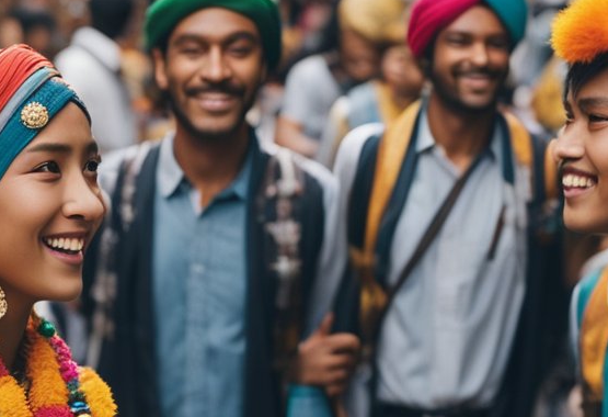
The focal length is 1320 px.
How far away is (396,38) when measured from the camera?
7210mm

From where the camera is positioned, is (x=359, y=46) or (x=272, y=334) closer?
(x=272, y=334)

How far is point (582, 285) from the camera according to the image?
3.23 m

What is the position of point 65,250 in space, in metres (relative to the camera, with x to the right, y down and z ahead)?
(-0.40, 0.07, 2.20)

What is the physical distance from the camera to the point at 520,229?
3.98 m

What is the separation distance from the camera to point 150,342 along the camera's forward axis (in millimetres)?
3645

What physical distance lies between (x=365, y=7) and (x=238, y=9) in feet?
12.4

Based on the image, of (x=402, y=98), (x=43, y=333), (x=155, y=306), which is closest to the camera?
(x=43, y=333)

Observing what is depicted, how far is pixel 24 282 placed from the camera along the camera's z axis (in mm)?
2179

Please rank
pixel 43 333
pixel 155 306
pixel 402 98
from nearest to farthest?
1. pixel 43 333
2. pixel 155 306
3. pixel 402 98

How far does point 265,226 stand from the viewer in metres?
3.69

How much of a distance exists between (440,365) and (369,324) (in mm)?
249

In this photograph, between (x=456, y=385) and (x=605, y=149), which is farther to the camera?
(x=456, y=385)

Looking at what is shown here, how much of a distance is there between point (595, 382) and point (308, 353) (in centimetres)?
92

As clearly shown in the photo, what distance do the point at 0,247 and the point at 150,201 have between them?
161 cm

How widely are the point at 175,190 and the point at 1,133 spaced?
5.56 ft

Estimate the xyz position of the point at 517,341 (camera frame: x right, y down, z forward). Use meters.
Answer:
(0.65, 0.40, 4.01)

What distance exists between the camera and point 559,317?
4.11 m

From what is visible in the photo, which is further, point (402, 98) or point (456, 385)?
point (402, 98)

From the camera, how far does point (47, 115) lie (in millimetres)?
2155

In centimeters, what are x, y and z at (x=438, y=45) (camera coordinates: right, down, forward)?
(42, -50, 410)

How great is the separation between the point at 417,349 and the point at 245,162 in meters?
0.75

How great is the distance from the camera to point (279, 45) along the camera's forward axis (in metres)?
3.99
